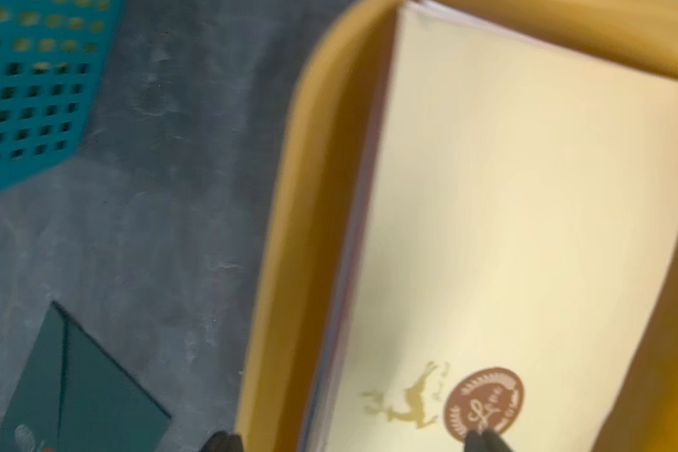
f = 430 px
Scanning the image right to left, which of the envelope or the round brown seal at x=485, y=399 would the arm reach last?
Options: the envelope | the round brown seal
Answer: the envelope
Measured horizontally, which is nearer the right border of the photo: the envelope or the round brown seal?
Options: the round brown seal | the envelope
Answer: the round brown seal
